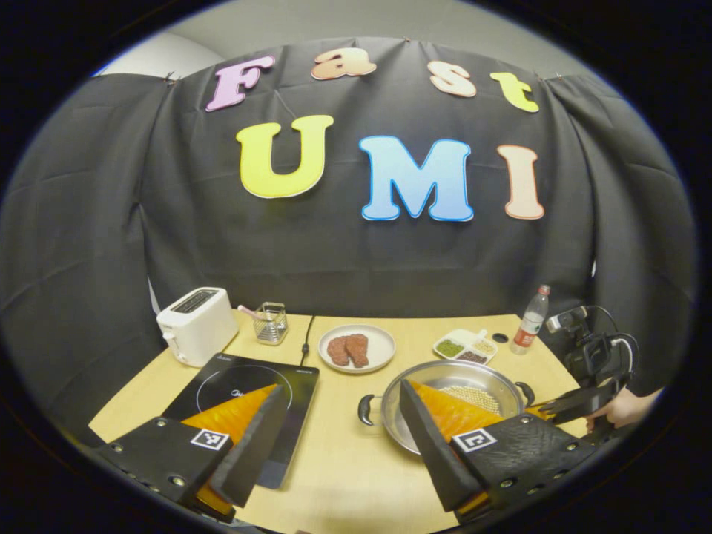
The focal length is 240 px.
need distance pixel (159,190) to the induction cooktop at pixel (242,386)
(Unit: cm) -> Approx. 99.1 centimetres.
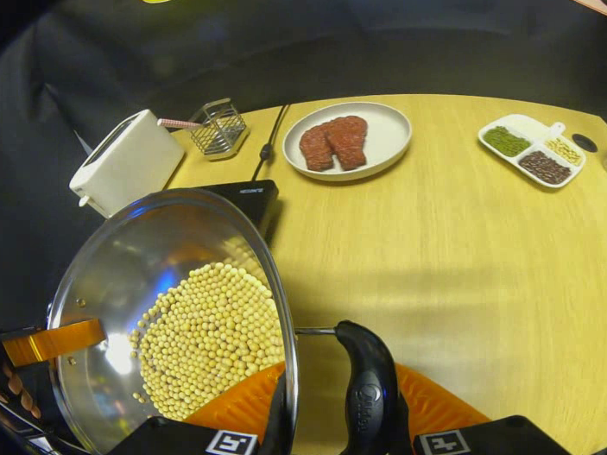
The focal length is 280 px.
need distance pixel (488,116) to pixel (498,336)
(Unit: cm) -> Approx. 44.8 centimetres.
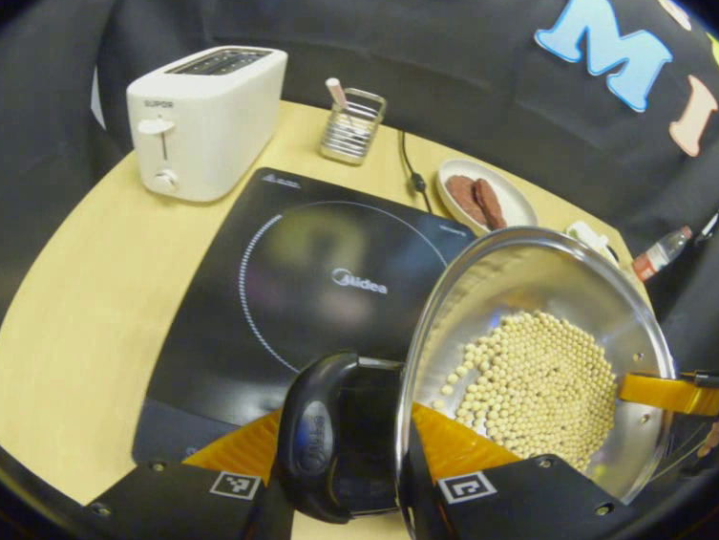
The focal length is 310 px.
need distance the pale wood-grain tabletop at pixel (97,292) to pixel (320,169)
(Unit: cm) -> Approx. 30.4 centimetres.
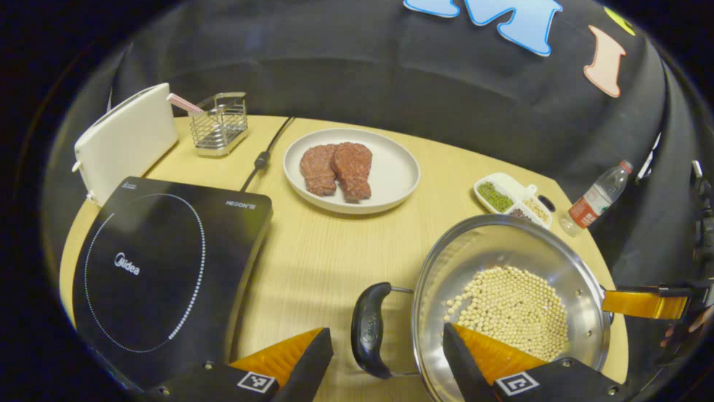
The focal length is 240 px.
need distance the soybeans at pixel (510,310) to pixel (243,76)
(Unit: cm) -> Approx. 75.4 centimetres.
